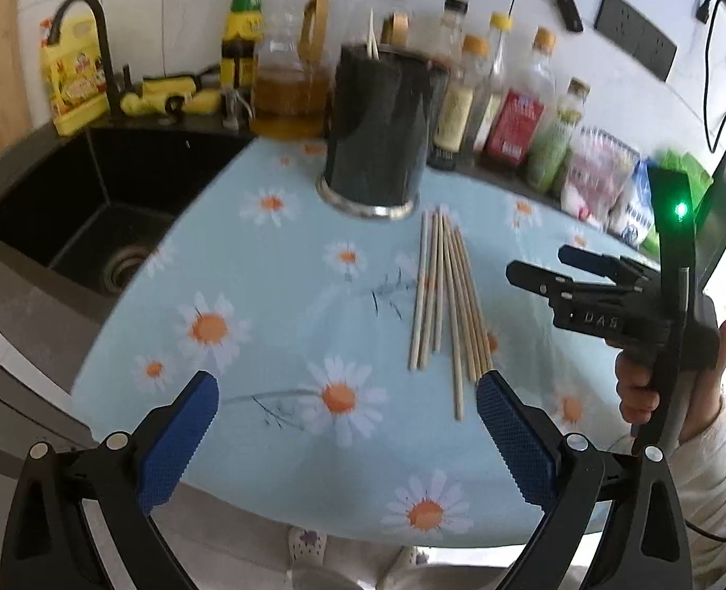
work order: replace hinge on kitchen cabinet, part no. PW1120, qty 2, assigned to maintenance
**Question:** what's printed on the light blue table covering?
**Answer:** it has white daisies with orange centers on it.

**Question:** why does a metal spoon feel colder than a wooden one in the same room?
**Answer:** metal conducts heat away from your hand faster than wood does.

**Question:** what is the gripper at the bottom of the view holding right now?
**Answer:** nothing, it's open and empty

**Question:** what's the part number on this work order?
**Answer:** the part number is PW1120.

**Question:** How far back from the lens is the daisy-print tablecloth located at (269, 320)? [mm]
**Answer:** 231 mm

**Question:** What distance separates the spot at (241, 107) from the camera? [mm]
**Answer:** 384 mm

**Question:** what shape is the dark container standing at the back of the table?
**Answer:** it's roughly a cylinder.

